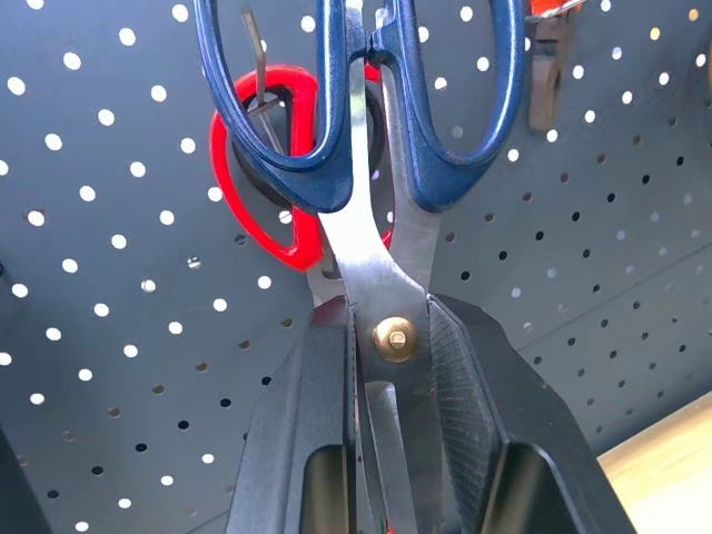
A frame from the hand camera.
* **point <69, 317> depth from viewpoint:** 21 cm
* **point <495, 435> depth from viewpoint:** 6 cm
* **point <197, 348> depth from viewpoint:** 22 cm
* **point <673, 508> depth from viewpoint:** 25 cm
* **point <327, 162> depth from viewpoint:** 9 cm
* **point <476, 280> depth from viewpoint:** 25 cm
